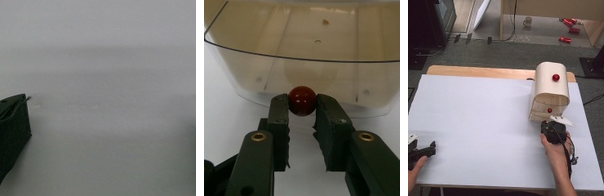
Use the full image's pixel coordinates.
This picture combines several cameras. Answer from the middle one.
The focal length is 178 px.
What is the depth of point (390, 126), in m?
0.14
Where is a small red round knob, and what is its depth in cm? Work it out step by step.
Pixel: (301, 99)
Endpoints: (302, 86), (302, 116)
Apparent size = 116 - 86 = 30 px
Actual size ≈ 1.7 cm
Distance = focal length × actual size / apparent size = 178 × 1.7 / 30 = 10.1 cm
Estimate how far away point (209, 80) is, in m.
0.19
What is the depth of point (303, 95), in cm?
9.7
